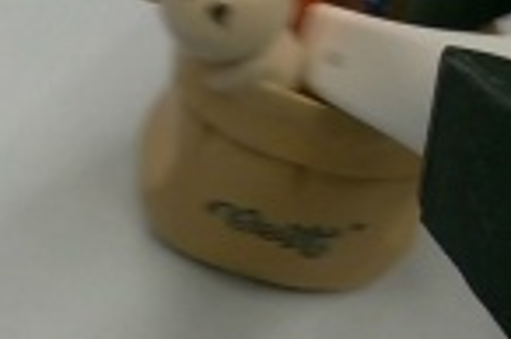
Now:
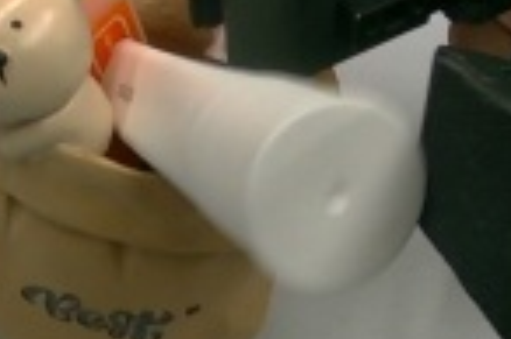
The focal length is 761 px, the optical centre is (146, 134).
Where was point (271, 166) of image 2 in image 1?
hidden
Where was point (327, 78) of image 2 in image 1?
[488, 30]
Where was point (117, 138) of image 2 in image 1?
[303, 74]
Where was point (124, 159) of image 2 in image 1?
[309, 92]
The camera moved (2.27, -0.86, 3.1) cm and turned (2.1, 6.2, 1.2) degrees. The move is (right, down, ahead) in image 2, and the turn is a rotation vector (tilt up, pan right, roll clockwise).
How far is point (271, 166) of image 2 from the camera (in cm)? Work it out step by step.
In image 1: hidden, so can't triangulate
Estimated depth ≈ 9.0 cm
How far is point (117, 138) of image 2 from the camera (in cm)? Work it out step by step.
In image 1: (303, 74)
Lens distortion: small
Without the rotation = (303, 74) rotated by (-2.1, -6.2, -1.2) degrees = (217, 100)
Parallax in x = 217 − 117 = 100 px
Pixels from centre = 217 − 146 = 71 px
Depth = (focal length × move right − pixels from centre × move ahead) / parallax = (761 × 2.27 − 71 × 3.1) / 100 = (1727.47 − 220.1) / 100 = 1507.37 / 100 = 15.1 cm
